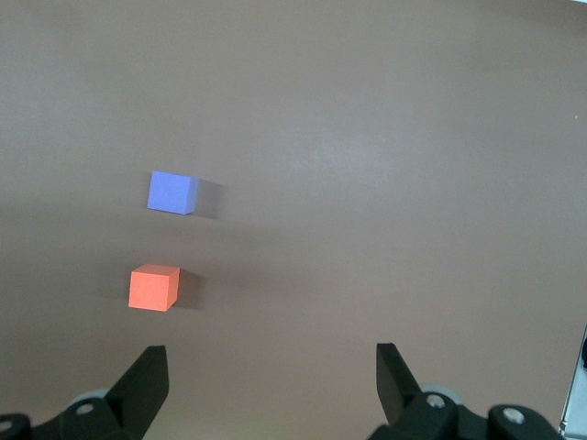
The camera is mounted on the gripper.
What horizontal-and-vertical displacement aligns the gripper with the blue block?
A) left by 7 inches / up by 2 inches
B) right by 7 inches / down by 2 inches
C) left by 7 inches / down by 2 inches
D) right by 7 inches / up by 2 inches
A
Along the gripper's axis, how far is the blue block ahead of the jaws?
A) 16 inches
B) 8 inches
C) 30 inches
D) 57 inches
A
